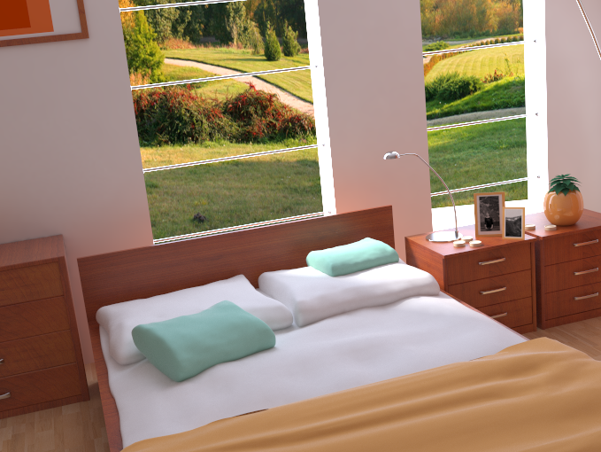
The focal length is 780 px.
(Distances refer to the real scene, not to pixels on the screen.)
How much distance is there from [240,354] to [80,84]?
4.74 ft

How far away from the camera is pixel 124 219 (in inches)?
138

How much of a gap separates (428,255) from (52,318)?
1579 mm

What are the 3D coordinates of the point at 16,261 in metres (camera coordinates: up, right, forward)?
(-0.14, -1.11, 3.04)

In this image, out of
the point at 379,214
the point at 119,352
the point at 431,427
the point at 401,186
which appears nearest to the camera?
the point at 431,427

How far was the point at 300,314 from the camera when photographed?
2.94 m

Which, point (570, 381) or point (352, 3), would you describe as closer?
point (570, 381)

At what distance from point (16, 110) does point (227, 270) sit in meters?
1.12

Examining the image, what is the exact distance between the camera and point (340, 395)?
7.46ft

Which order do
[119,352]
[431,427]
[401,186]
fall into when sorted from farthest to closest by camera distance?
[401,186] → [119,352] → [431,427]

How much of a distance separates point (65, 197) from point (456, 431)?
2.10 metres

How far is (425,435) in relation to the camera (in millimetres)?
2022

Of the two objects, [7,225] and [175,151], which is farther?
[175,151]

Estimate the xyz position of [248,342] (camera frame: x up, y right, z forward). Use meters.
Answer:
(-0.40, -0.18, 2.70)

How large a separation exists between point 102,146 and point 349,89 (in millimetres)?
1178

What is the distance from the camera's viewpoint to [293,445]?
2046 millimetres

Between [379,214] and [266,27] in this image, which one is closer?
[379,214]

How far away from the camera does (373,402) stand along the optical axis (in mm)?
2220

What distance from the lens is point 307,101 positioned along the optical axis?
19.0 ft

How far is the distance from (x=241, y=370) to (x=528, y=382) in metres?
0.90

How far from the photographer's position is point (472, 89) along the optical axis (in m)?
5.88

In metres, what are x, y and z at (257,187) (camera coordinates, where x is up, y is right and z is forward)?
(0.29, -0.32, 5.86)

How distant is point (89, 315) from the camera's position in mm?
3300
